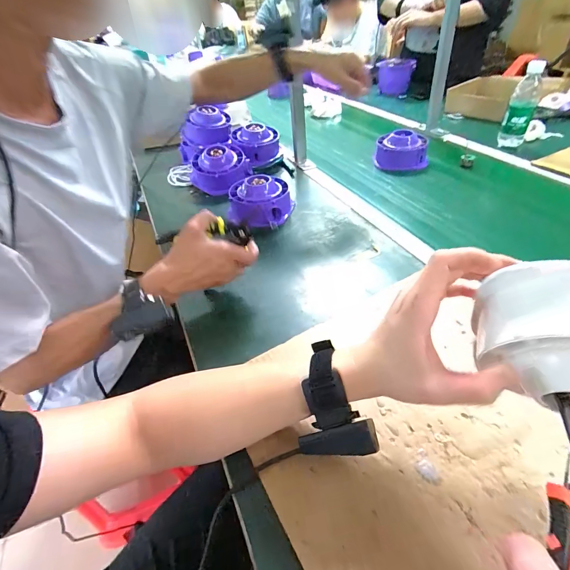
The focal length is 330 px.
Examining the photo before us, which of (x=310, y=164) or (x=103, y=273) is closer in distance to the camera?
(x=103, y=273)

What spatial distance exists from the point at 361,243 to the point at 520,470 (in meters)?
0.402

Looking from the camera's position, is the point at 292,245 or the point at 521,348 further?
the point at 292,245

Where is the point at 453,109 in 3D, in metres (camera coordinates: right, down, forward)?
(0.590, -0.617, 1.154)

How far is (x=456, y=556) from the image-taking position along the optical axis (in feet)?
0.868

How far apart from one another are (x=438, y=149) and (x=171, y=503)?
1007 millimetres

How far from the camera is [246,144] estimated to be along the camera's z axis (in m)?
0.840

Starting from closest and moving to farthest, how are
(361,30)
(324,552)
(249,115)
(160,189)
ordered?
(324,552), (160,189), (249,115), (361,30)

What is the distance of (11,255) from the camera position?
14.02 inches

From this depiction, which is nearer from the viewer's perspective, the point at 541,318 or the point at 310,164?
the point at 541,318

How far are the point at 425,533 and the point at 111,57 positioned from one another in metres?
0.712

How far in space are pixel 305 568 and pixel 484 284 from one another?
27.1 centimetres

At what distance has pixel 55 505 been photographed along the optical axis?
0.268 metres

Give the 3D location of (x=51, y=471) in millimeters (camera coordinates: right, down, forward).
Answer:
(-189, 151, 266)

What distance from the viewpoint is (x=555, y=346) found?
0.702 ft

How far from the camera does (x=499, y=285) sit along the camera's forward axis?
24.1 centimetres

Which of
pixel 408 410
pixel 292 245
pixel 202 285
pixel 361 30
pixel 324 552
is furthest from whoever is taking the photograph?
pixel 361 30

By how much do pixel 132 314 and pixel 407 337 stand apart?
31.9 cm

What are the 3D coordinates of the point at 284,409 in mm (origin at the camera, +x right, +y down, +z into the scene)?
(0, 119, 314)

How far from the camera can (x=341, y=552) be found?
0.276 meters

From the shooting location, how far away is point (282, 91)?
1.317 metres

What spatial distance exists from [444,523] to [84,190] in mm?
557

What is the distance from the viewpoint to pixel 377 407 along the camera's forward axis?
0.365 m
